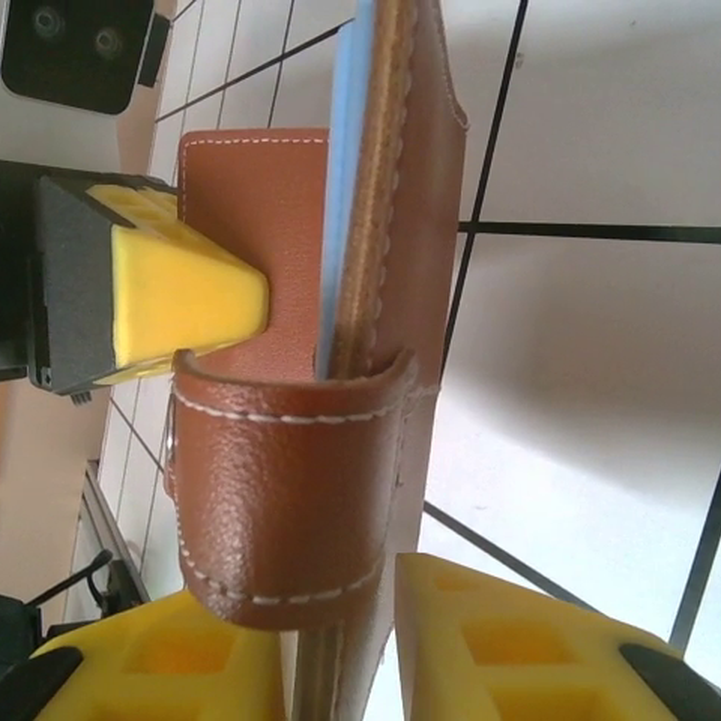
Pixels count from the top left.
Q1. What is the distance that the fingertips are from the card holder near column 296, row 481?
A1. 0.047 m

